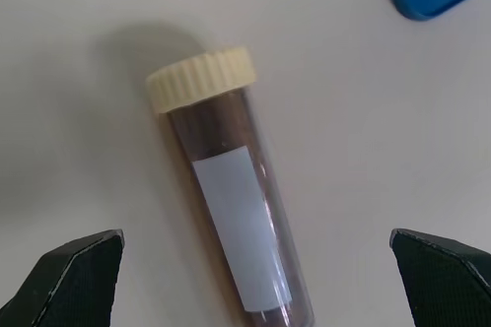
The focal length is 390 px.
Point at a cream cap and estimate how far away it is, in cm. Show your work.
Position in the image: (207, 75)
Endpoints: (150, 95), (250, 61)
Apparent size = √((250 − 150)² + (95 − 61)²) = 106 px
Actual size ≈ 3.6 cm
Distance from the camera = focal length × actual size / apparent size = 390 × 3.6 / 106 = 13.2 cm
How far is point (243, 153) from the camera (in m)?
0.126
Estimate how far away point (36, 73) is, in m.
0.122
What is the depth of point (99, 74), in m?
0.129
